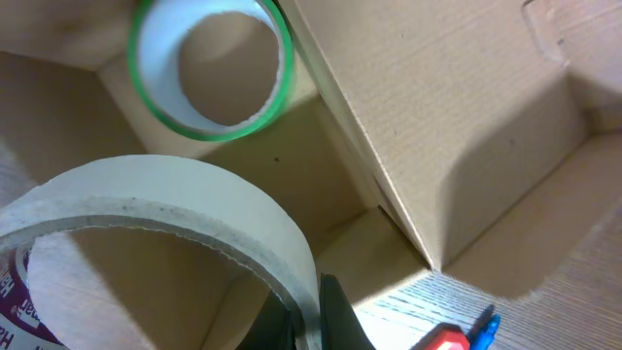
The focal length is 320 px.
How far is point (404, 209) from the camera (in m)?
0.136
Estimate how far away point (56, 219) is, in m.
0.063
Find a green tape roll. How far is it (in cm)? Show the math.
Location: (167, 18)
Endpoints: (129, 70), (292, 70)
Apparent size = 292 - 129 = 163 px
Real size ~ 8.9 cm
Distance from the camera = focal length * real size / apparent size = 320 * 8.9 / 163 = 17.5 cm
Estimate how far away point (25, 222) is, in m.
0.063
